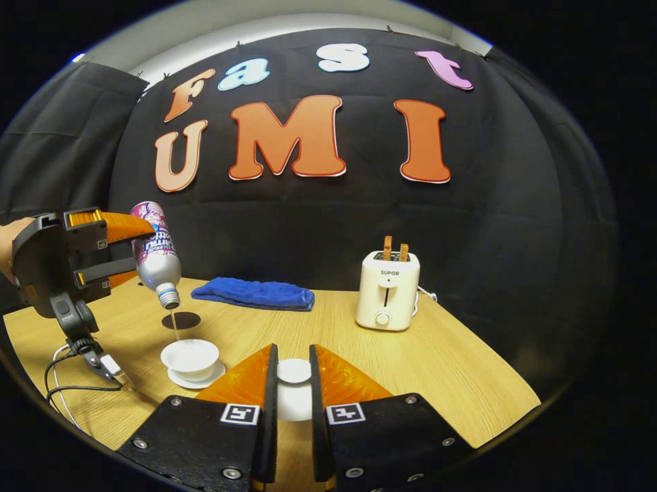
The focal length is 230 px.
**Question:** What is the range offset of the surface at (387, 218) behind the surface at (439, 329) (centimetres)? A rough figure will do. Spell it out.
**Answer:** Nineteen centimetres

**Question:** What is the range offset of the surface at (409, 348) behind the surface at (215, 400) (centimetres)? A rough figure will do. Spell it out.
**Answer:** Twenty-seven centimetres

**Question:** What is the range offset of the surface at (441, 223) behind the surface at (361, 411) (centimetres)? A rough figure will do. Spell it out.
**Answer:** Forty-eight centimetres

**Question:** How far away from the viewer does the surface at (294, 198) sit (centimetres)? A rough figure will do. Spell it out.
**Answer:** Sixty-two centimetres

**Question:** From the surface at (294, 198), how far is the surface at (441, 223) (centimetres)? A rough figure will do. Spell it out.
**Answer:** Forty-three centimetres

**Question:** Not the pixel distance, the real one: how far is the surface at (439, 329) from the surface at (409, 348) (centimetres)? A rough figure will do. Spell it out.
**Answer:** Eleven centimetres

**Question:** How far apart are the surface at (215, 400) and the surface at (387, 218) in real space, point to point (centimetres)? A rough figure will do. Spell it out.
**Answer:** Fifty-eight centimetres

